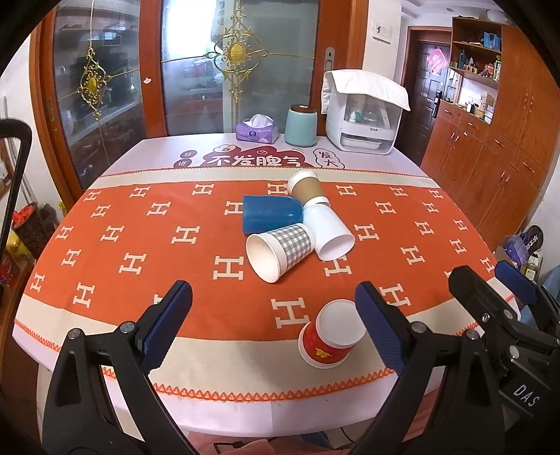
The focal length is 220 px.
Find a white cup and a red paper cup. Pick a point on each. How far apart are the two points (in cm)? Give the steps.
White cup: at (335, 240), depth ≈ 32.1 cm
Red paper cup: at (327, 338), depth ≈ 18.0 cm
Difference in the image plane ≈ 9.3 cm
Depth difference = 32.1 - 18.0 = 14.1 cm
Straight-line distance = sqrt(difference in the image plane^2 + depth difference^2) = sqrt(9.3^2 + 14.1^2) = 16.9 cm
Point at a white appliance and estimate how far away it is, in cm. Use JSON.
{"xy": [362, 105], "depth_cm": 62.9}
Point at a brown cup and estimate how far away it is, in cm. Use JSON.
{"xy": [304, 185], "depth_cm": 41.1}
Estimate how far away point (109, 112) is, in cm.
132.6
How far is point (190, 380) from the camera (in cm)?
19.0
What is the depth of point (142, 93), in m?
0.637
